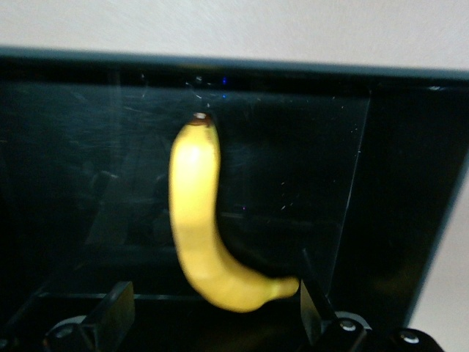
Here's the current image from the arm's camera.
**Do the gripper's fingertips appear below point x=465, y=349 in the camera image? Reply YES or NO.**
NO.

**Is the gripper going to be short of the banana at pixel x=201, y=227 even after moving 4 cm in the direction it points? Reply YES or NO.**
YES

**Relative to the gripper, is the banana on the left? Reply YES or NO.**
YES

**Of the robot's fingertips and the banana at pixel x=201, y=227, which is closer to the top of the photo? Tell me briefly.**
The banana at pixel x=201, y=227 is nearer the top of the photo than the robot's fingertips.

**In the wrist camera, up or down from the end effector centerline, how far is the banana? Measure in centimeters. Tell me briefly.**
Just 1.9 cm up.

